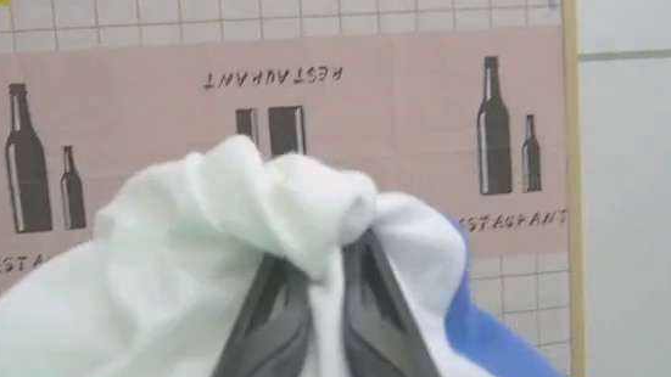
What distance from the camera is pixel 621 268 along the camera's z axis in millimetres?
1039

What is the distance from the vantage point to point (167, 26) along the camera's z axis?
0.744m

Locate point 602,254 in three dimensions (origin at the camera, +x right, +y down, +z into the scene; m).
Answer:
(0.444, 0.111, 1.031)

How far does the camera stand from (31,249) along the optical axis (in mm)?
736

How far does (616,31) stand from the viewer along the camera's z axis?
2.944 feet

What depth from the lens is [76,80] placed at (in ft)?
2.395

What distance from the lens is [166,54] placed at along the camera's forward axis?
0.747 metres

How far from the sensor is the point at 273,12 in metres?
0.766

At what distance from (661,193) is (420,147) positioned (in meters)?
0.495

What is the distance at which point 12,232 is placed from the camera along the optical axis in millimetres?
731

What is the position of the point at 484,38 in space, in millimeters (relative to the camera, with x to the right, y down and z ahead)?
(195, -200, 815)

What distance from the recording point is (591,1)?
3.021 ft

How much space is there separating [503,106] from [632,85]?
30.1 centimetres

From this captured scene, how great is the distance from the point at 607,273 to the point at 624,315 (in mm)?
84

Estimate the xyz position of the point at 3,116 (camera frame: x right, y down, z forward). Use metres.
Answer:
(-0.411, -0.090, 0.718)
